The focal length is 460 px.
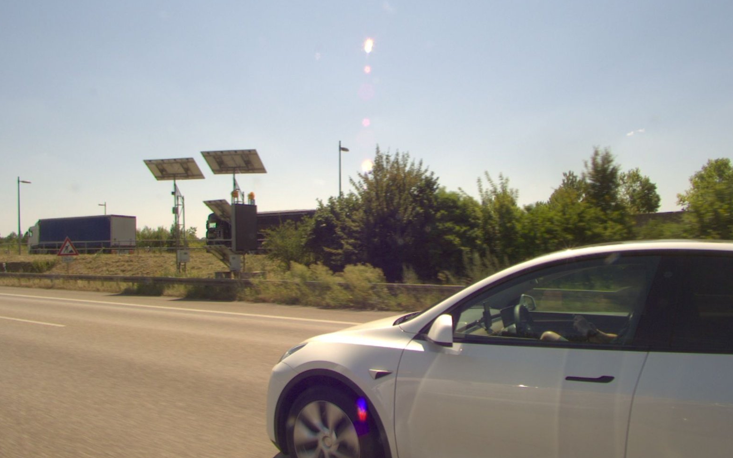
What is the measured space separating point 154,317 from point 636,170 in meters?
64.4

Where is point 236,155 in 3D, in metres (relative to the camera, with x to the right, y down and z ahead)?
(-5.93, -3.22, 21.26)

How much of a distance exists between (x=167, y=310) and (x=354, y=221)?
996 centimetres

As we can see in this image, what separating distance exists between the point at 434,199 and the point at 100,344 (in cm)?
1462

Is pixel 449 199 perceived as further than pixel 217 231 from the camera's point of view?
No

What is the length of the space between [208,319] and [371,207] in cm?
923

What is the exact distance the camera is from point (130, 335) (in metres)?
9.31

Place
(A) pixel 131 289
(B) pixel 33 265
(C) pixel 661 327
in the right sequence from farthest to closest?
(B) pixel 33 265 → (A) pixel 131 289 → (C) pixel 661 327

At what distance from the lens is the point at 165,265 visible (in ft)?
91.9

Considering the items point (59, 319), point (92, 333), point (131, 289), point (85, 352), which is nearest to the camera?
point (85, 352)

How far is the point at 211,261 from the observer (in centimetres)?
2771

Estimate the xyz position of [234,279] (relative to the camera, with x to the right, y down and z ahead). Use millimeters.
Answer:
(-6364, 2311, 21962)

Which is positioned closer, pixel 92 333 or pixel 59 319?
pixel 92 333

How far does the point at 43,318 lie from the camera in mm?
11879

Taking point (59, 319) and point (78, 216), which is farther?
point (78, 216)

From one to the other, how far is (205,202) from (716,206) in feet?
63.4

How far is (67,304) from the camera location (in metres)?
15.6

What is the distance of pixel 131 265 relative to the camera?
29.1 meters

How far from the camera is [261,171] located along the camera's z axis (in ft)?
72.2

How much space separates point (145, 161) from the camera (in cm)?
2376

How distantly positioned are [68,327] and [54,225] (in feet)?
154

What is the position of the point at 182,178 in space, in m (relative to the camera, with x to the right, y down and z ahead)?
(-9.85, -2.59, 24.73)

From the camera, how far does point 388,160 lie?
21.7m
